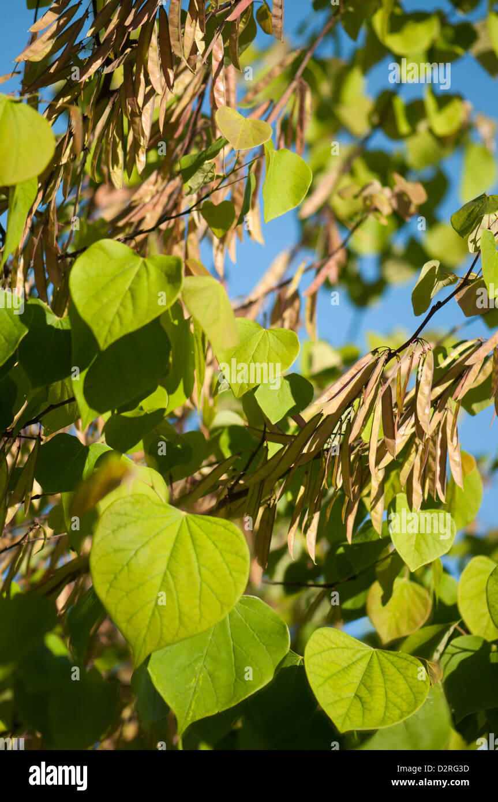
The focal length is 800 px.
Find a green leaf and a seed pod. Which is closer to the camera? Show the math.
Green leaf: at (168, 569), depth ≈ 50.0 cm
Seed pod: at (423, 394), depth ≈ 58.1 cm
Depths: 50.0 < 58.1
Closer to the camera: green leaf
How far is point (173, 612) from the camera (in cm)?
48.4
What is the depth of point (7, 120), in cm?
49.1
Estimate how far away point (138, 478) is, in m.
0.562
